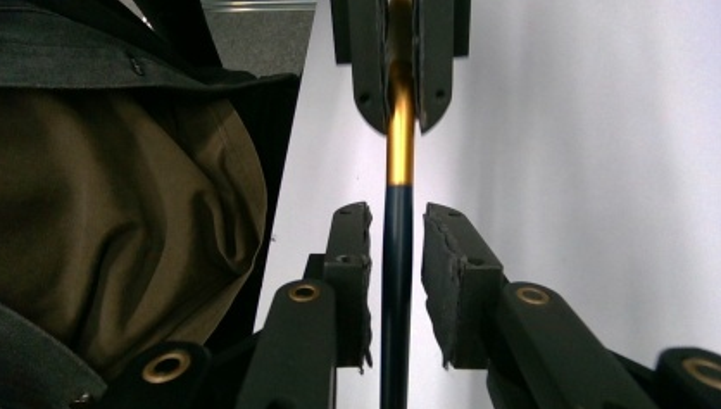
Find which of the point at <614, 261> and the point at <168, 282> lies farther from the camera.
It would be the point at <168, 282>.

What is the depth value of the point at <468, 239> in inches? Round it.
Depth: 3 inches.

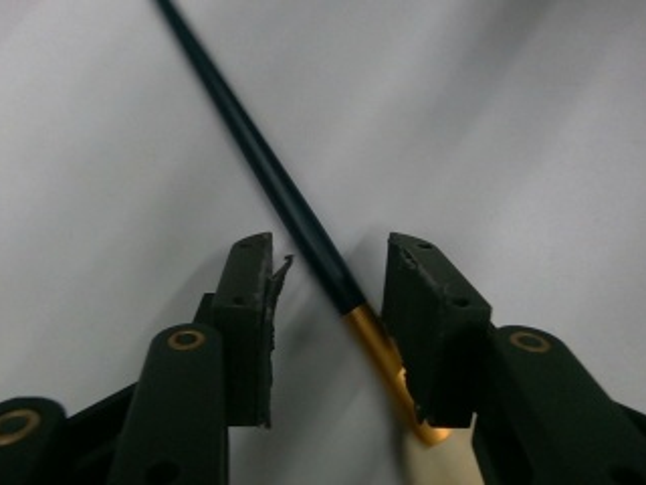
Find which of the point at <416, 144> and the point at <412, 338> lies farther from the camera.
It would be the point at <416, 144>.

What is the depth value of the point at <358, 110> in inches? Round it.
Depth: 5 inches.

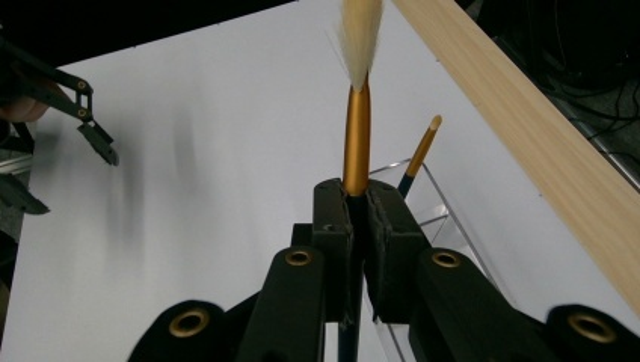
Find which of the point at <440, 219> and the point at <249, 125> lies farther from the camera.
It would be the point at <249, 125>.

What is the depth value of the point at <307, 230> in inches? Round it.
Depth: 4 inches.

